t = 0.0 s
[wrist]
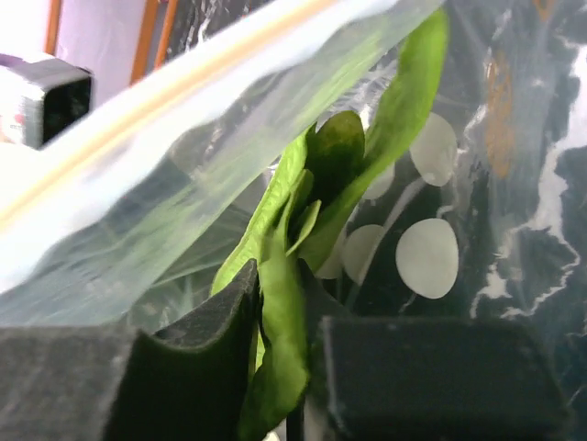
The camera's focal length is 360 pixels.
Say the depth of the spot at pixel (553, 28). Approx. 126 mm
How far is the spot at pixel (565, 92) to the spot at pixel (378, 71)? Approx. 94 mm
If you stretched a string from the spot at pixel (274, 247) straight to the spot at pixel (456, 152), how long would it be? Approx. 87 mm
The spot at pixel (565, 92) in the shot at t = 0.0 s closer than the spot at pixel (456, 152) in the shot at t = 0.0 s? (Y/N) Y
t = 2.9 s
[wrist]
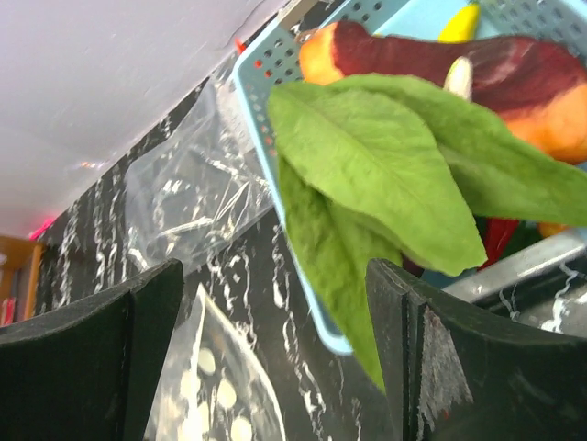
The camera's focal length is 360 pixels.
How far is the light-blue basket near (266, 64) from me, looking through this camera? Approx. 356 mm
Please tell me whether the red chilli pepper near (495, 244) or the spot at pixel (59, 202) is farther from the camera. The spot at pixel (59, 202)
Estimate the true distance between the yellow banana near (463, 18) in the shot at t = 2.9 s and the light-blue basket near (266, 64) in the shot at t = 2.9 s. Approx. 177 mm
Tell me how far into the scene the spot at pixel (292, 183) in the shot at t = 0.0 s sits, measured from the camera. Approx. 134 mm
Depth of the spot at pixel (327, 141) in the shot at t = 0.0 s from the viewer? Approx. 143 mm
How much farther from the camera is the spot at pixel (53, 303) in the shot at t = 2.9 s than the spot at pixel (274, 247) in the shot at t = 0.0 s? 564 mm
